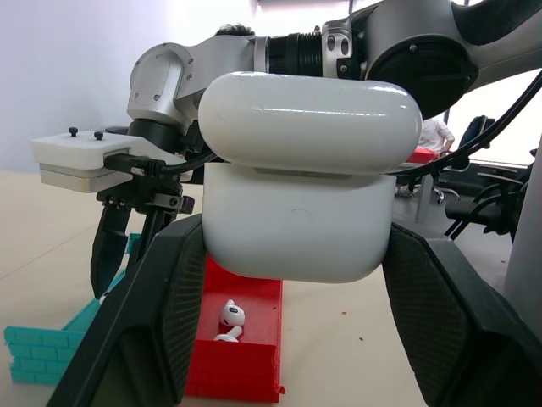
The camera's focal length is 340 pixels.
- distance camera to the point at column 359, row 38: 0.239 m
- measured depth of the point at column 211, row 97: 0.076 m
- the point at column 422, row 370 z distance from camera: 0.070 m
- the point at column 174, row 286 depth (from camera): 0.066 m
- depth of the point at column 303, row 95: 0.074 m
